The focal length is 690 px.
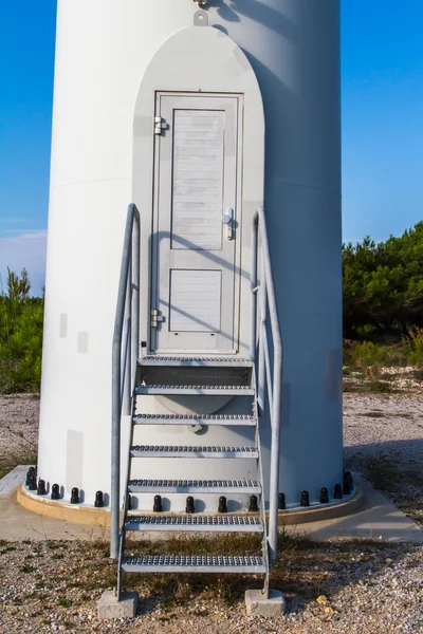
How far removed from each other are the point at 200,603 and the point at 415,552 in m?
1.93

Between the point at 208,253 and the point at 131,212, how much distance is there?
0.74 meters

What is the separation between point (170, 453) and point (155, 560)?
0.71 meters

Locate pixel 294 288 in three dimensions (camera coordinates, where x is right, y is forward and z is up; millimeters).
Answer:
(725, 6062, 245)

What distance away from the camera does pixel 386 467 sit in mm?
8859

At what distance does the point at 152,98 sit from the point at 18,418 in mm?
8499

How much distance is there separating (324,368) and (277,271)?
100 centimetres

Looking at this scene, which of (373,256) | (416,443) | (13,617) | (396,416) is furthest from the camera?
(373,256)

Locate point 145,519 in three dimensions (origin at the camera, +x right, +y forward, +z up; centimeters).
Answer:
(-43, 454, -132)

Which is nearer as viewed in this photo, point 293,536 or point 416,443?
point 293,536

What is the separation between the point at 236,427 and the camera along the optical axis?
19.2ft

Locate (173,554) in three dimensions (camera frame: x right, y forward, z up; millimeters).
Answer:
(-268, 4949, -1693)

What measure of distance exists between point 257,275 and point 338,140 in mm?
1812

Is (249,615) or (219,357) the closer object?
(249,615)

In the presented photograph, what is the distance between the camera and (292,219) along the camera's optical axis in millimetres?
6102

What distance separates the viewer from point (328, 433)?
6.32 m

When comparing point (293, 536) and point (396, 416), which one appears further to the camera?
point (396, 416)

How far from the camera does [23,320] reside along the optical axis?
62.0 feet

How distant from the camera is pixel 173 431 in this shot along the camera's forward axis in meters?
5.79

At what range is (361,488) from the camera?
23.3 ft

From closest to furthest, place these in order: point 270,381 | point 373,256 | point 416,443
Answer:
point 270,381, point 416,443, point 373,256

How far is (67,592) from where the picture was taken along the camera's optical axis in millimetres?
4418

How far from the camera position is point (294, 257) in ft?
20.0
